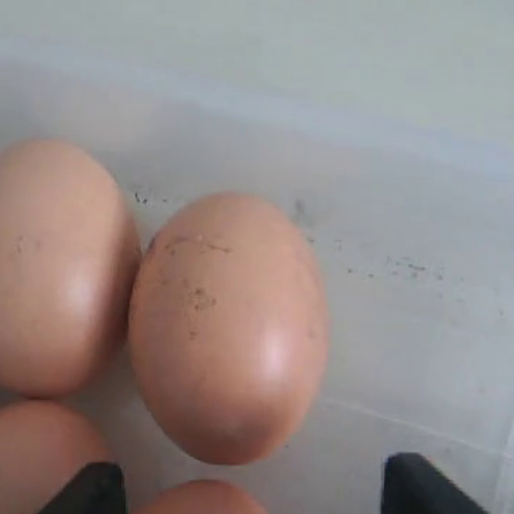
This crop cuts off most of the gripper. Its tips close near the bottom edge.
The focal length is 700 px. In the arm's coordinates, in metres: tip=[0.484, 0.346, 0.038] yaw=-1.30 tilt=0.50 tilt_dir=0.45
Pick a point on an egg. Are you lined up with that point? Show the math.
Egg: at (43, 246)
Spot straight below the gripper: (259, 497)
Gap right in the image ≈ -0.043 m
Gap up in the image ≈ 0.048 m
Image right, in the arm's axes = (cos(yaw), sin(yaw)) = (cos(-1.30), sin(-1.30)) = (0.267, -0.964)
Image up, in the arm's axes = (-sin(yaw), cos(yaw)) = (0.964, 0.267)
Move = gap right · image right + gap up · image up = -0.043 · (0.267, -0.964) + 0.048 · (0.964, 0.267) = (0.035, 0.054) m
New position = tip + move = (0.484, 0.346) + (0.035, 0.054) = (0.519, 0.400) m
Distance to move = √(0.035² + 0.054²) = 0.064 m
Lined up (within 0.02 m)? 0.064 ≥ 0.02, so no
